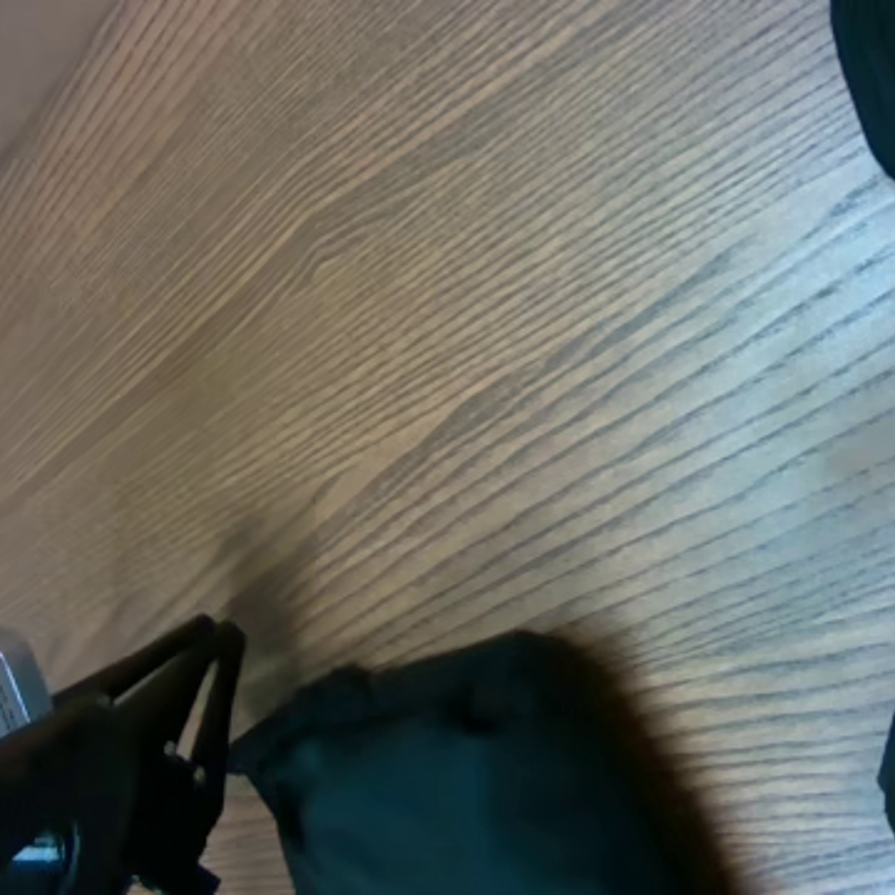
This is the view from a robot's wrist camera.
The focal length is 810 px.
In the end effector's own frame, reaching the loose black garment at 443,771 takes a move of one inch to the left, six inches down and six inches forward.
